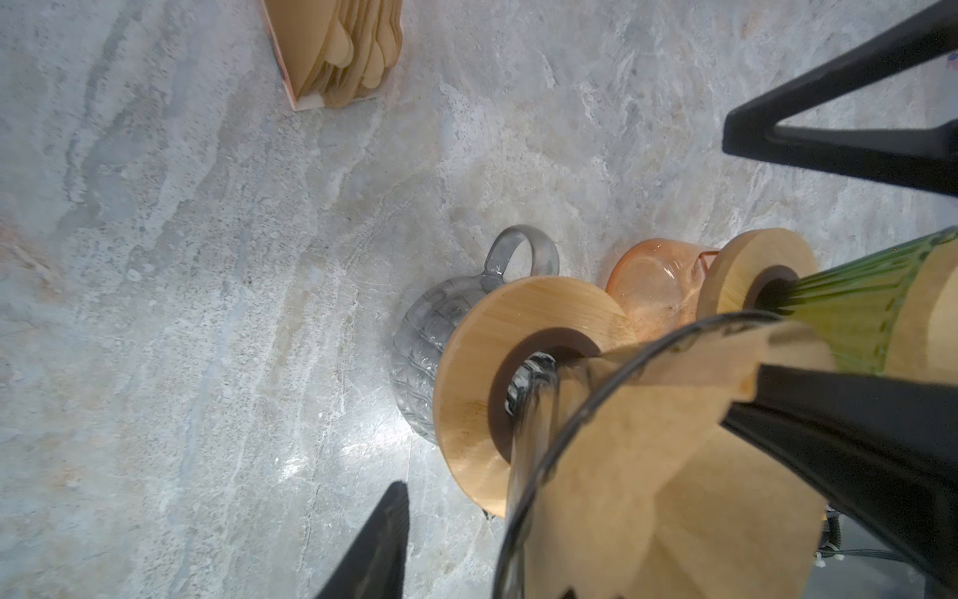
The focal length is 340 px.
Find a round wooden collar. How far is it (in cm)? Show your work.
Location: (770, 254)
Opposite edges: (730, 241), (758, 292)
Span in the image = √((758 - 730)² + (292 - 241)²) = 58 px
True span ≈ 3.2 cm
Depth = focal length · true span / span in the image = 340 · 3.2 / 58 = 18.8 cm
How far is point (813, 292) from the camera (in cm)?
17.0
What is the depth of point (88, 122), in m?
0.166
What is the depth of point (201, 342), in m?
0.191
